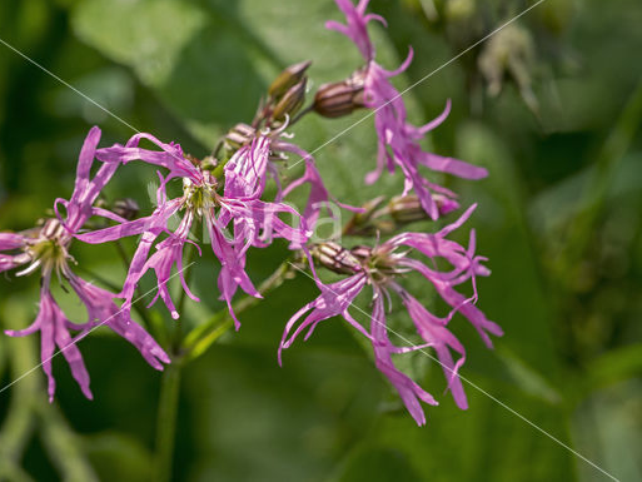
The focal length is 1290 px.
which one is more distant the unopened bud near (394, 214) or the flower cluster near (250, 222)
the unopened bud

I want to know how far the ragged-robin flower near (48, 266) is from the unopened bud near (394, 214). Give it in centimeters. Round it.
5 centimeters

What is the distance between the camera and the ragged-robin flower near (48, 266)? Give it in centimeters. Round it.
17 centimeters

